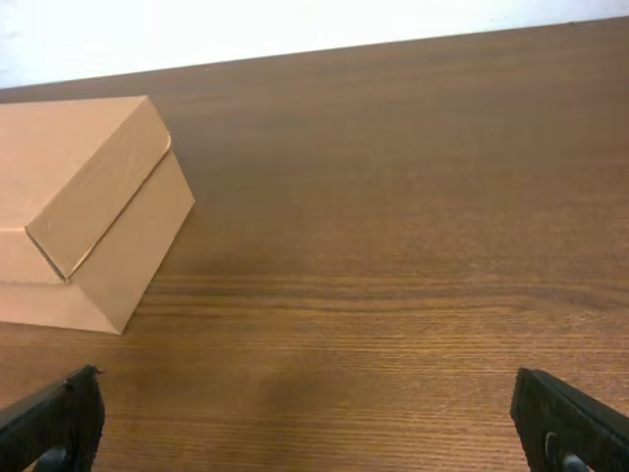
Prompt: Between the spot at (273, 286) and the spot at (379, 85), which is at greater depth? Use a full sentence.
Response: Of the spot at (273, 286) and the spot at (379, 85), the more distant from the viewpoint is the spot at (379, 85).

Prompt: depth from camera for the spot at (253, 239)
Round it. Use a full sentence.
Response: The depth of the spot at (253, 239) is 33 cm.

Prompt: Ranking the spot at (448, 287) and the box at (28, 209) by distance from the camera, which comes out farther? Use a full sentence.
Response: As for the spot at (448, 287) and the box at (28, 209), the farther away is the spot at (448, 287).

Prompt: Depth-wise, which is further back, the spot at (619, 319) or the spot at (526, 256)? Use a full sentence.
Response: When the spot at (619, 319) and the spot at (526, 256) are compared by camera distance, the farther is the spot at (526, 256).

Prompt: Please tell me the depth of the spot at (153, 332) as seen from the camera. Round it. Use a full sentence.
Response: The range from the camera to the spot at (153, 332) is 28 cm.

Prompt: I'm wondering how far the spot at (153, 332) is from the spot at (448, 287). Round it. Use a full sentence.
Response: Measured point to point, the spot at (448, 287) and the spot at (153, 332) are 19 cm apart.

